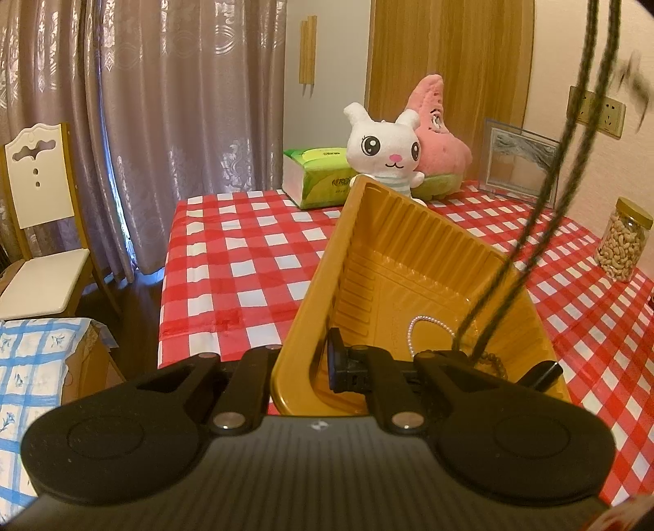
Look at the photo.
Q: which is deeper pixel (62, 256) or the red-and-white checked tablecloth near (241, 262)
A: pixel (62, 256)
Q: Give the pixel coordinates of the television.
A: not visible
